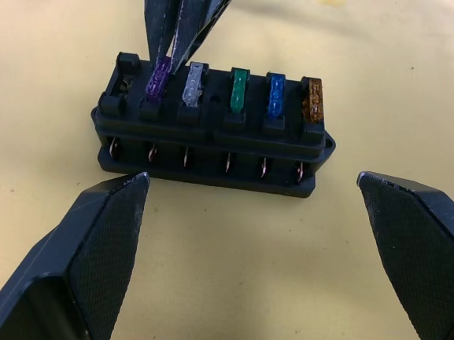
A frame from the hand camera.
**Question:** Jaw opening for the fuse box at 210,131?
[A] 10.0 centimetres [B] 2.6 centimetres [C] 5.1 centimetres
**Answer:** [C] 5.1 centimetres

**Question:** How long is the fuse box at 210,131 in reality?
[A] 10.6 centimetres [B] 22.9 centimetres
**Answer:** [A] 10.6 centimetres

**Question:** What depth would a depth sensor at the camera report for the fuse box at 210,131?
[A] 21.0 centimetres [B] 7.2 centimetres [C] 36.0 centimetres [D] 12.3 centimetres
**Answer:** [D] 12.3 centimetres

